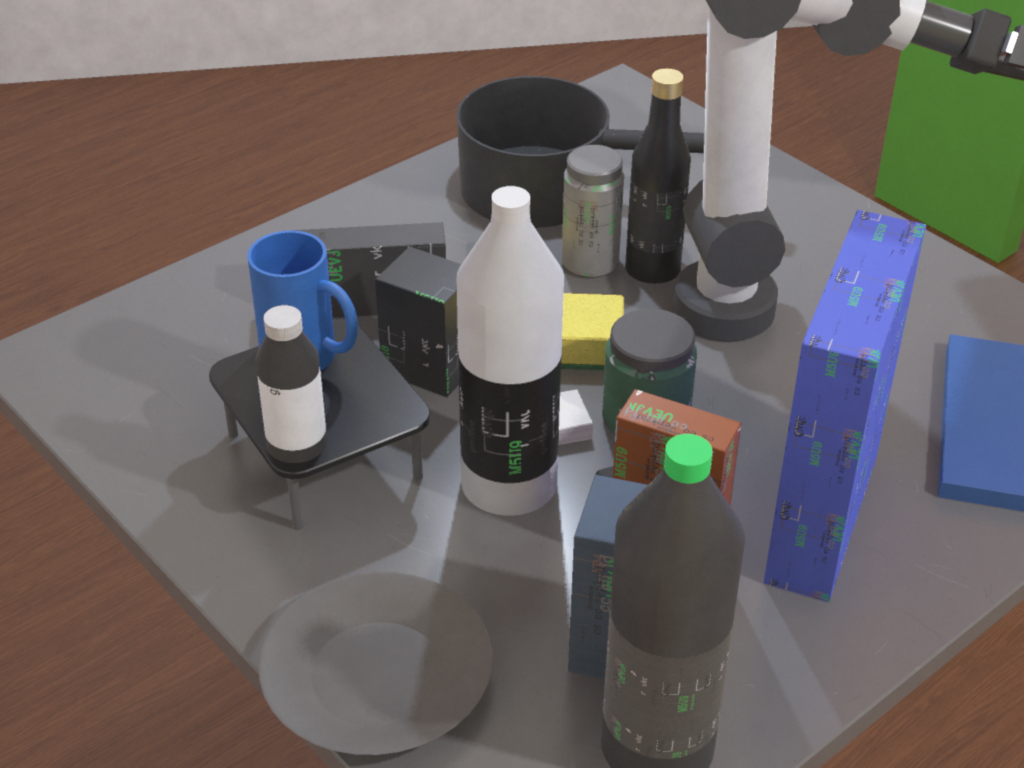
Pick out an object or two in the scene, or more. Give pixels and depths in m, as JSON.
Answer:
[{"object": "bottle", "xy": [659, 187], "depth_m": 1.592}]

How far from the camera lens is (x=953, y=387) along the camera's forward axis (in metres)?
1.515

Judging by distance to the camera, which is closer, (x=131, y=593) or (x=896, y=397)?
(x=896, y=397)

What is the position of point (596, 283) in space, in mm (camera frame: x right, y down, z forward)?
(89, -106, 1671)

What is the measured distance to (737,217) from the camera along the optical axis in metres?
1.515

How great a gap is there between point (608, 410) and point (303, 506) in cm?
29.6

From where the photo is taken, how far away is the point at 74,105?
3.514m

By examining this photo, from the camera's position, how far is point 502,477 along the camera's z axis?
1380 millimetres

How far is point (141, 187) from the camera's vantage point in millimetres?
3268

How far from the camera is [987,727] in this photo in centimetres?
223.8

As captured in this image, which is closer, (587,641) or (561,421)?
(587,641)

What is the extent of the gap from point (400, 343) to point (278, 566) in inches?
10.55

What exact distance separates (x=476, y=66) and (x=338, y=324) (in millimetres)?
2271

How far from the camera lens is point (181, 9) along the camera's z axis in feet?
11.600

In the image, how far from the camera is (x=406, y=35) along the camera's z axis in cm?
366.3

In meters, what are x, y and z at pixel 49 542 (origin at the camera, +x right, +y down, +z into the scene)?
(-0.733, 0.251, 2.502)

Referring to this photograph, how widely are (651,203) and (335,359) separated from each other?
378mm
